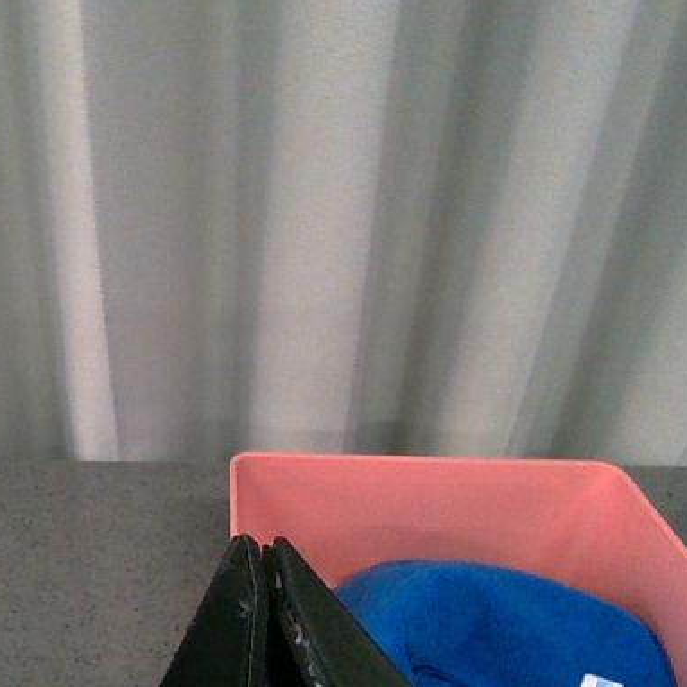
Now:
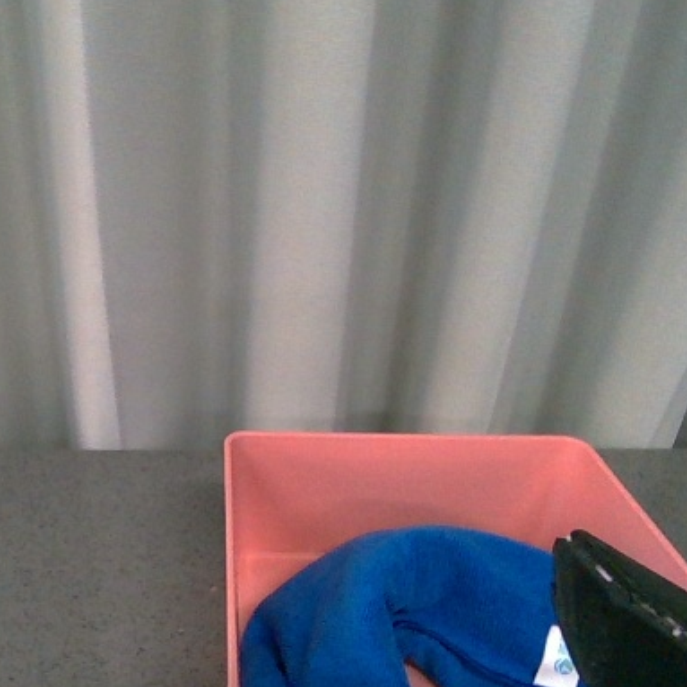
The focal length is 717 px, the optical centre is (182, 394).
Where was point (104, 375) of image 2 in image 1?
[102, 384]
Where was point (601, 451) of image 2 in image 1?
[630, 471]
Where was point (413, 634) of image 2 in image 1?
[433, 680]
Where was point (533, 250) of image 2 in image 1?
[563, 256]
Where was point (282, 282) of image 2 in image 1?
[292, 288]
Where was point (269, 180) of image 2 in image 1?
[280, 178]
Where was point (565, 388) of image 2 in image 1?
[590, 401]
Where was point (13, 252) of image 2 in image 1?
[5, 252]
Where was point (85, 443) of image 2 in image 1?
[81, 454]
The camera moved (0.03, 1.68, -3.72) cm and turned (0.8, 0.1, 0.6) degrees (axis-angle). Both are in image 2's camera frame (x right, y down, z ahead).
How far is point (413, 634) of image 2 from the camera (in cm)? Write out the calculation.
In image 1: (433, 680)
Lens distortion: small
With the camera's turn undone = (433, 680) rotated by (-0.8, -0.1, -0.6) degrees = (436, 689)
Disparity in y = 689 - 634 = 55 px
Pixels from centre = 689 - 394 = 295 px
Depth = (focal length · move down - pixels from centre · move ahead) / disparity = (717 · 1.68 - 295 · (-3.72)) / 55 = (1204.56 - (-1097.4)) / 55 = 2301.96 / 55 = 41.9 cm
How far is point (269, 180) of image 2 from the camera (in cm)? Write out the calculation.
In image 1: (280, 178)
Lens distortion: small
With the camera's turn undone = (280, 178) rotated by (-0.8, -0.1, -0.6) degrees = (276, 188)
Disparity in y = 188 - 180 = 8 px, too small to triangulate
Depth by eye ≈ 54.8 cm
